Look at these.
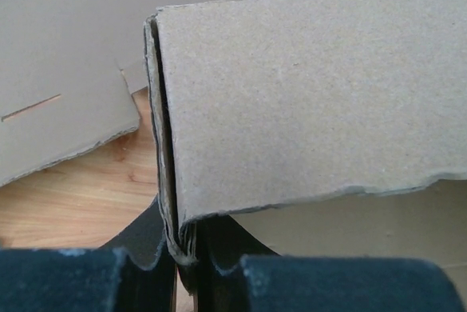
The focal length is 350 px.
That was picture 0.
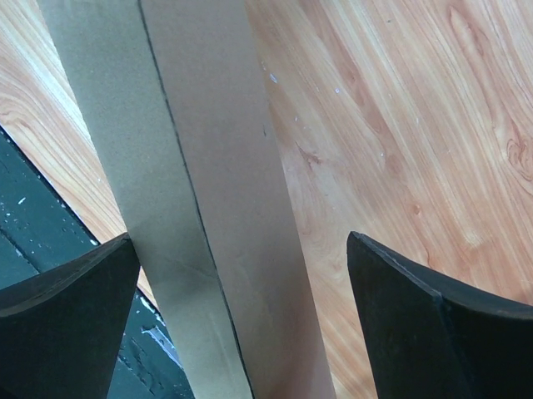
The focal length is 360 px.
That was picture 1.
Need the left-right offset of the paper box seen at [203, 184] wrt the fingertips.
Left by 0.007 m.
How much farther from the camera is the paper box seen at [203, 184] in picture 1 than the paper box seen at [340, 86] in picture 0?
0.026 m.
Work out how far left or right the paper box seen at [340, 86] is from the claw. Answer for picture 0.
Right by 0.040 m.
